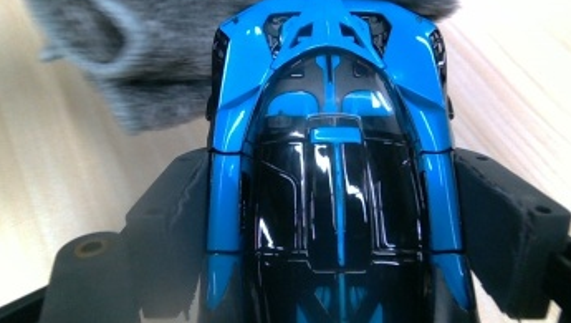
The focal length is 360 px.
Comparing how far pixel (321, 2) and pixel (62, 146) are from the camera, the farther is pixel (62, 146).
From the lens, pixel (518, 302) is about 7cm away.
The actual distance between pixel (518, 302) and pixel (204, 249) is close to 6cm.
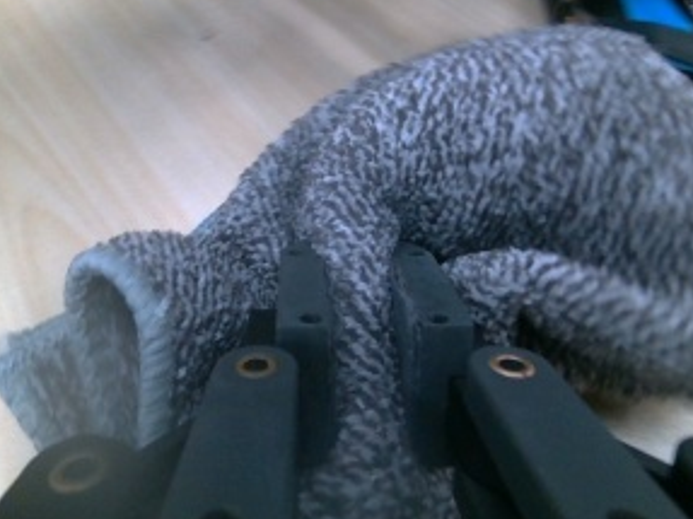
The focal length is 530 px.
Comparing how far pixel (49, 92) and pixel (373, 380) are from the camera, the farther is pixel (49, 92).
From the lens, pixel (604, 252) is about 9cm away.
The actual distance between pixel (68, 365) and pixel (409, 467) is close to 6cm.
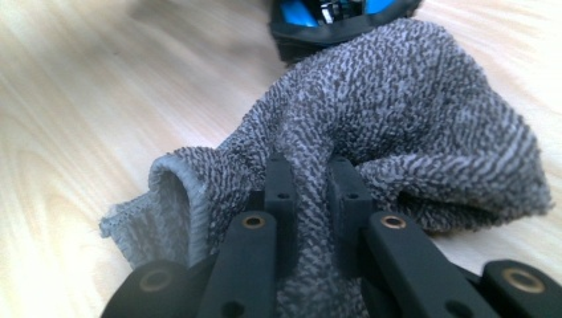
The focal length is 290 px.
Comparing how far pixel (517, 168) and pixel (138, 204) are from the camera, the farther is pixel (138, 204).
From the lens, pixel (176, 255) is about 9cm away.
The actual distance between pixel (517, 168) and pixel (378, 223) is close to 4cm.
